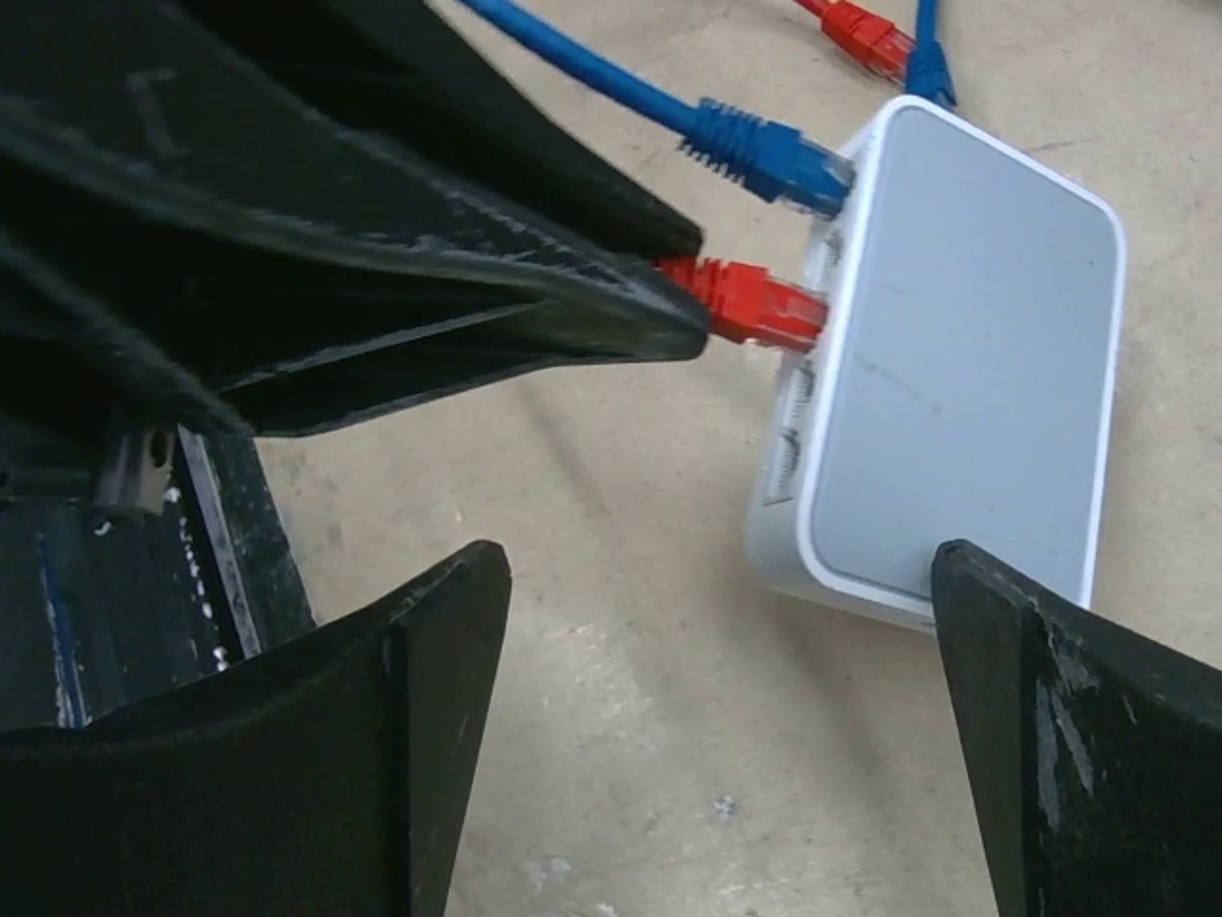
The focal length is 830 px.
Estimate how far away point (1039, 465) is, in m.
0.17
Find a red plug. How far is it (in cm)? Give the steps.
Position in the image: (764, 310)
Opposite edges: (734, 340), (745, 264)
Apparent size = sqrt((745 - 734)^2 + (340 - 264)^2) = 77 px
Actual size: about 1.4 cm
Distance = focal length * actual size / apparent size = 830 * 1.4 / 77 = 15.1 cm
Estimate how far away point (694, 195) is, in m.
0.28
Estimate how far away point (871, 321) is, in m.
0.16
